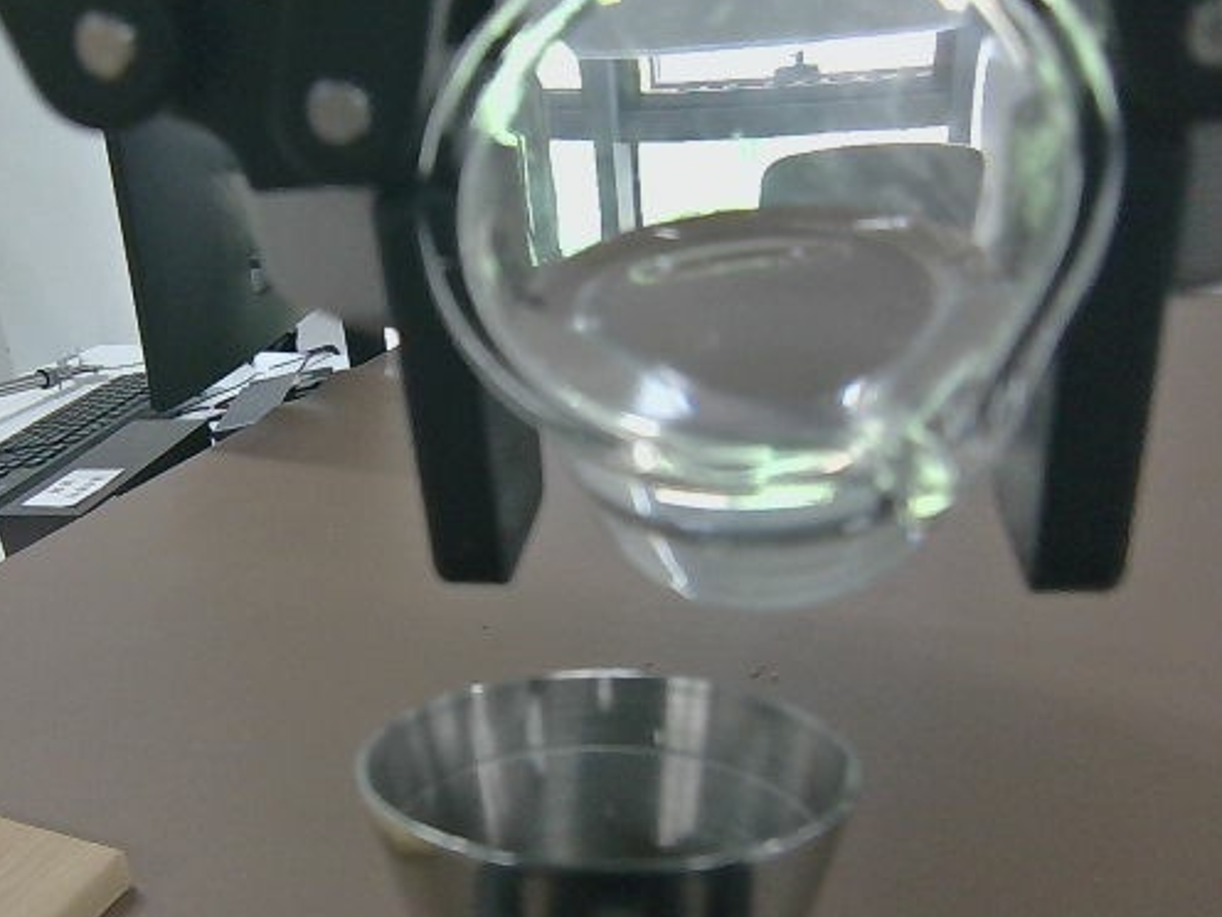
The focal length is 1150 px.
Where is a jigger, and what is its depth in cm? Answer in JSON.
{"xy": [609, 841], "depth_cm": 18.2}
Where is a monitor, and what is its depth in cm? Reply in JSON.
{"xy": [210, 311], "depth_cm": 97.8}
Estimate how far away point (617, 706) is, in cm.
18.7
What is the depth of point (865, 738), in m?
0.488
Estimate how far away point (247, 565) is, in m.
0.706
